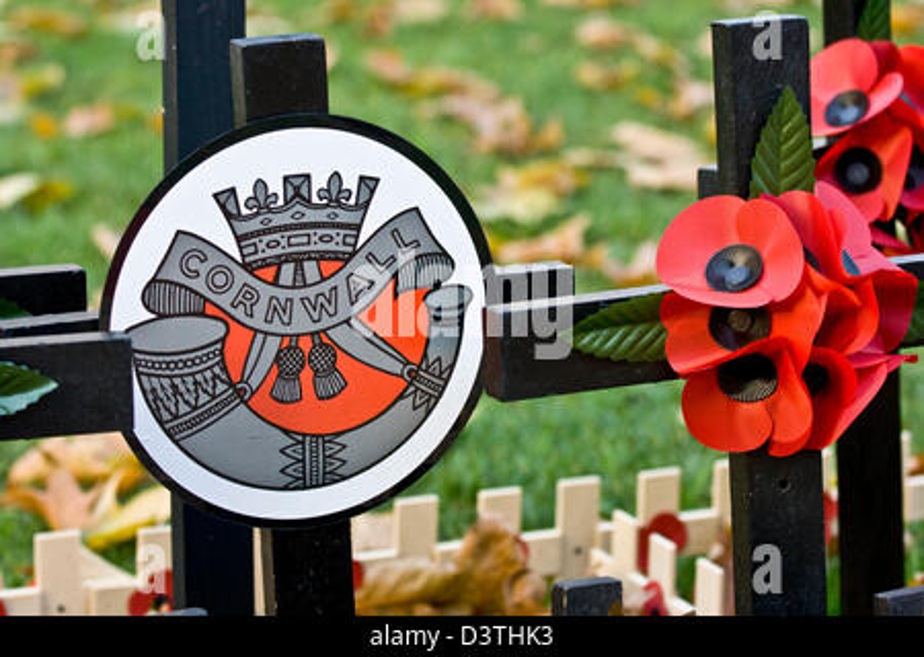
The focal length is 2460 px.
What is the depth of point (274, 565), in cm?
92.3
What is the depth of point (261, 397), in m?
0.910
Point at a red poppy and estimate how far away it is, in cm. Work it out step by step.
Pixel: (832, 272)
Endpoints: (807, 194), (857, 350)
Size in the image = √((857 - 807)² + (350 - 194)²) = 164 px
Real size ≈ 6.1 cm
Distance from the camera = focal length × real size / size in the image = 2460 × 6.1 / 164 = 91.5 cm
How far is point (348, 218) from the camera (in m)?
0.908
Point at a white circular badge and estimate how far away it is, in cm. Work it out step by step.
Pixel: (300, 321)
Endpoints: (247, 518), (354, 120)
Size in the image = √((354 - 247)² + (518 - 120)²) = 412 px
Real size ≈ 15.2 cm
Distance from the camera = focal length × real size / size in the image = 2460 × 15.2 / 412 = 90.8 cm
